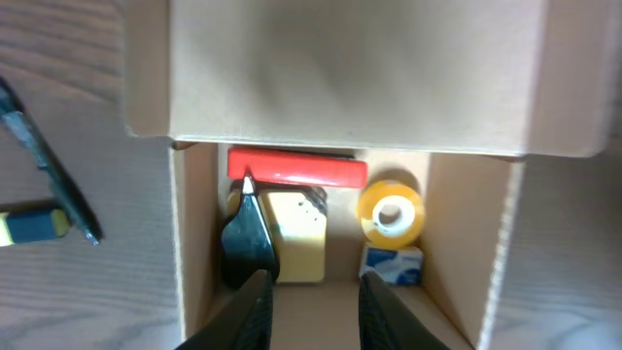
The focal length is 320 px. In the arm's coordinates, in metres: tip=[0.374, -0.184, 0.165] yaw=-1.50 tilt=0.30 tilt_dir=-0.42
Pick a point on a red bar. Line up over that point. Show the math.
Red bar: pixel (279, 166)
Going straight down, the gripper lands at: (283, 183)
Error right in the image ≈ -0.002 m
Error up in the image ≈ 0.012 m
Image right, in the arm's axes = (cos(yaw), sin(yaw)) = (cos(-1.50), sin(-1.50)) = (0.071, -0.997)
Image up, in the arm's axes = (-sin(yaw), cos(yaw)) = (0.997, 0.071)
Move = error right * image right + error up * image up = -0.002 * (0.071, -0.997) + 0.012 * (0.997, 0.071) = (0.012, 0.003) m
Goal = tip + move = (0.374, -0.184) + (0.012, 0.003) = (0.386, -0.181) m
Length of the move = sqrt(0.012^2 + 0.003^2) = 0.012 m
Lined up to begin with (within 0.02 m)? 0.012 < 0.02, so yes
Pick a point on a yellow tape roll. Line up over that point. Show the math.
Yellow tape roll: pixel (392, 234)
Going straight down, the gripper lands at: (283, 183)
Error right in the image ≈ 0.096 m
Error up in the image ≈ -0.051 m
Image right, in the arm's axes = (cos(yaw), sin(yaw)) = (cos(-1.50), sin(-1.50)) = (0.071, -0.997)
Image up, in the arm's axes = (-sin(yaw), cos(yaw)) = (0.997, 0.071)
Move = error right * image right + error up * image up = 0.096 * (0.071, -0.997) + (-0.051) * (0.997, 0.071) = (-0.044, -0.099) m
Goal = tip + move = (0.374, -0.184) + (-0.044, -0.099) = (0.330, -0.283) m
Length of the move = sqrt((-0.044)^2 + (-0.099)^2) = 0.108 m
Lined up to begin with (within 0.02 m)? 0.108 >= 0.02, so no
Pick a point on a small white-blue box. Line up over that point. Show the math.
Small white-blue box: pixel (396, 263)
Going straight down, the gripper lands at: (283, 183)
Error right in the image ≈ 0.102 m
Error up in the image ≈ -0.079 m
Image right, in the arm's axes = (cos(yaw), sin(yaw)) = (cos(-1.50), sin(-1.50)) = (0.071, -0.997)
Image up, in the arm's axes = (-sin(yaw), cos(yaw)) = (0.997, 0.071)
Move = error right * image right + error up * image up = 0.102 * (0.071, -0.997) + (-0.079) * (0.997, 0.071) = (-0.072, -0.107) m
Goal = tip + move = (0.374, -0.184) + (-0.072, -0.107) = (0.302, -0.291) m
Length of the move = sqrt((-0.072)^2 + (-0.107)^2) = 0.129 m
Lined up to begin with (within 0.02 m)? 0.129 >= 0.02, so no
